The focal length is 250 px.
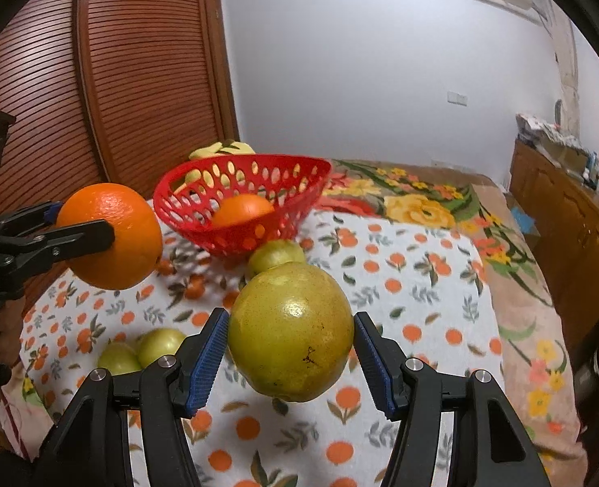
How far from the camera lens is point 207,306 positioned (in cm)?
27.0

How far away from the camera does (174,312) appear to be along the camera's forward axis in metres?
0.263

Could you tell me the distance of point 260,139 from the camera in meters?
2.261

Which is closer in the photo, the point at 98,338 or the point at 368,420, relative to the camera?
the point at 368,420

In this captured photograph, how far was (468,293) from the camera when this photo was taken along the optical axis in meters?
0.255

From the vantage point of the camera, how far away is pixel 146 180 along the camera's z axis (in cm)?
86.3

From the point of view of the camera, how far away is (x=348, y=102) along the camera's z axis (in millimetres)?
1785

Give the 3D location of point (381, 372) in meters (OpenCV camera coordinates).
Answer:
(0.029, 0.044, 0.074)

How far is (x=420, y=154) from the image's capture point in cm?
184.1

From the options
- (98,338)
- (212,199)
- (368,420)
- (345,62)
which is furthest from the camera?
(345,62)

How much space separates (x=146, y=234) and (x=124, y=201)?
0.028m

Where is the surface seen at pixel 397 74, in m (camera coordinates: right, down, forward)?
(0.768, -1.306, 1.500)

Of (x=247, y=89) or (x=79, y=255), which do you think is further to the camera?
(x=247, y=89)

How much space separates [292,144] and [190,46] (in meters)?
1.420

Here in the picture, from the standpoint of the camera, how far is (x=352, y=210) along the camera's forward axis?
963 millimetres

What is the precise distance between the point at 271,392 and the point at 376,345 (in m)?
0.047

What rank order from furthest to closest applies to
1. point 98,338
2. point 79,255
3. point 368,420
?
point 98,338
point 368,420
point 79,255

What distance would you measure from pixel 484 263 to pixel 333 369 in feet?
2.704

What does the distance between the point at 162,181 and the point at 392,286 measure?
1.141 feet

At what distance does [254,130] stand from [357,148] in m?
0.993

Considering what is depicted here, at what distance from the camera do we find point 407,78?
4.900 ft

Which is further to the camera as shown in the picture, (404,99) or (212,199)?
(404,99)

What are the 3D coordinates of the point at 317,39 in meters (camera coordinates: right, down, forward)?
(0.162, -1.631, 1.503)
